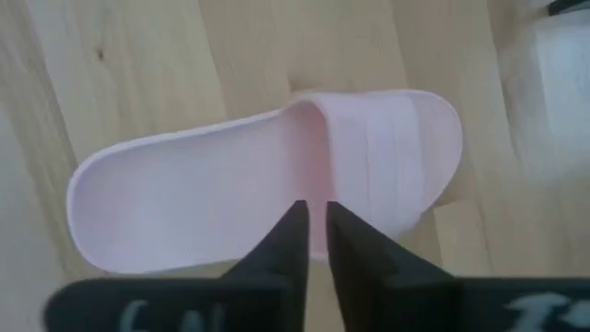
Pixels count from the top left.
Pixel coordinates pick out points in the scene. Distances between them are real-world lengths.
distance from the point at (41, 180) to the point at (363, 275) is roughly 0.199 meters
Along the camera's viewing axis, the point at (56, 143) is 0.178 meters out.
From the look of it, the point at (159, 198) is 0.159 meters from the camera.
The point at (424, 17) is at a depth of 0.237 meters.
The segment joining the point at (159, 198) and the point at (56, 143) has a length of 0.080 meters.
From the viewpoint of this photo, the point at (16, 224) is 0.173 meters away.
